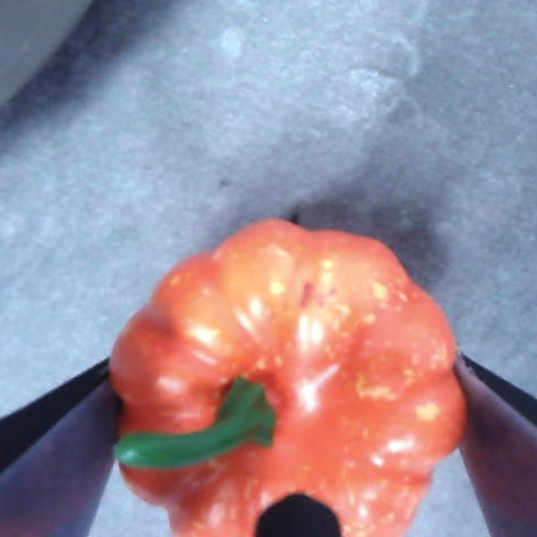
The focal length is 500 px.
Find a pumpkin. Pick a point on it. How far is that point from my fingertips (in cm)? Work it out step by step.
Where the fingertips would meet: pixel (289, 364), depth ≈ 13.4 cm
Pumpkin: pixel (292, 348), depth ≈ 10.1 cm
Forward = object depth - fingertip depth = 10.1 - 13.4 = -3.3 cm
Right of the fingertips ≈ 0.1 cm
Down from the fingertips ≈ -1.0 cm
Distance = √(forward² + right² + down²) = √((-3.3)² + 0.1² + (-1.0)²) = 3.4 cm
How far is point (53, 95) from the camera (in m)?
0.156
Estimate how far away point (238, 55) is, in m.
0.154
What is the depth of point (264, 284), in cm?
10.4
